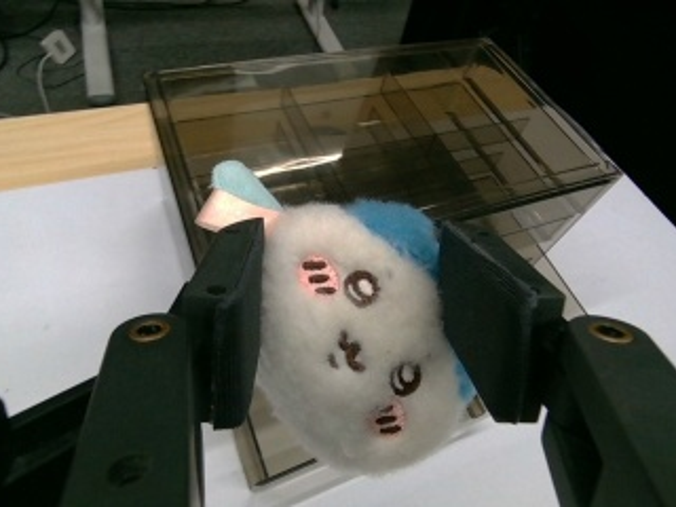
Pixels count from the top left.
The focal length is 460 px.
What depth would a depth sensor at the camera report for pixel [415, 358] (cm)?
Approximately 8.6 centimeters
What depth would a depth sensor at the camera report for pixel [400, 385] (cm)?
Approximately 8.6 centimeters
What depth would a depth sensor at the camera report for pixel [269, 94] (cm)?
Approximately 26.9 centimeters
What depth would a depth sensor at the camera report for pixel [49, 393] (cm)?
Approximately 23.4 centimeters
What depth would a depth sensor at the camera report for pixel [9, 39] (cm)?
Approximately 139.4 centimeters
